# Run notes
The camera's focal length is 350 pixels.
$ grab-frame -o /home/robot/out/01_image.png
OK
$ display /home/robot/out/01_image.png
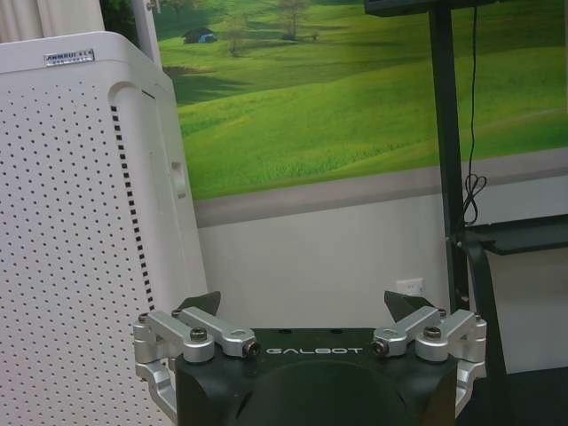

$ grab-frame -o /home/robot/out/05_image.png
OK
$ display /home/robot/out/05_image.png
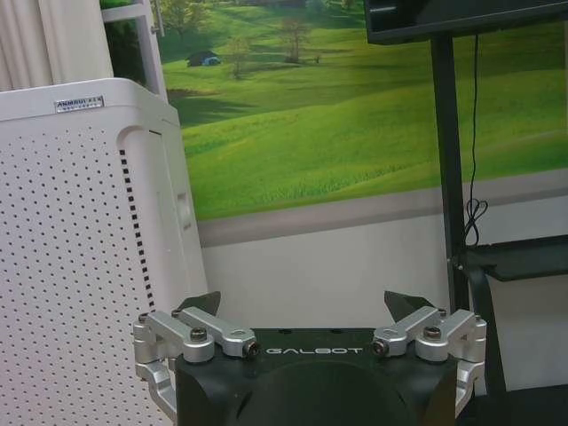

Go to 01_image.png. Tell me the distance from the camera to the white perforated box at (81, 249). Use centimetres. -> 52.0
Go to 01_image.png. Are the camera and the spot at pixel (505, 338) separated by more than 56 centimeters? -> Yes
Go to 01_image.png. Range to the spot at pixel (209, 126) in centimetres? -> 101.9
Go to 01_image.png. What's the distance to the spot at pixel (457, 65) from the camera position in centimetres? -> 99.6
